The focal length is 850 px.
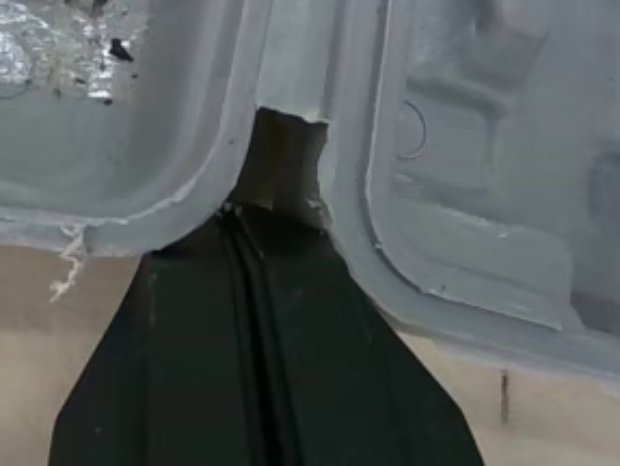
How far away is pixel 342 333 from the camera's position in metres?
0.073

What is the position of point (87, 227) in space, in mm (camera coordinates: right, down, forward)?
(-21, 0, 78)

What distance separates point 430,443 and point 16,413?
0.051 m

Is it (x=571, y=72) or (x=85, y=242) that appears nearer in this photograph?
(x=85, y=242)

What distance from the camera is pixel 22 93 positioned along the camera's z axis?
0.092 meters

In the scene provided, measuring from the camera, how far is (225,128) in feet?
0.276

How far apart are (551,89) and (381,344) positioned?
0.064 metres

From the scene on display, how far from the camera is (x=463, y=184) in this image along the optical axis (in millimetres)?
116

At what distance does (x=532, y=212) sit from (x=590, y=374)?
0.025 meters

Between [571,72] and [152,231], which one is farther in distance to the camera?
[571,72]

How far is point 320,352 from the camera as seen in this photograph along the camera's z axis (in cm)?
7.0

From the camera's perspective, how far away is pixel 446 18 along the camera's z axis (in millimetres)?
115

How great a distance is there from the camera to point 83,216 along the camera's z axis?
78mm

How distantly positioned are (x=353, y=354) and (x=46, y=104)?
46 millimetres

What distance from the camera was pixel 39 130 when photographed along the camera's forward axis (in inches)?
3.61

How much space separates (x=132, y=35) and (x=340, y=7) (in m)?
0.025

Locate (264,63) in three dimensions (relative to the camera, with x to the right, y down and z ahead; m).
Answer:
(-0.005, -0.018, 0.089)

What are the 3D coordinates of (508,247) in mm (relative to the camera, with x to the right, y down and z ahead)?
(22, 1, 102)

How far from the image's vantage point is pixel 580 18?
12.8cm

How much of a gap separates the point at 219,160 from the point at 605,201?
6.5 centimetres

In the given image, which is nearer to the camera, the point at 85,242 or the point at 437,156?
the point at 85,242
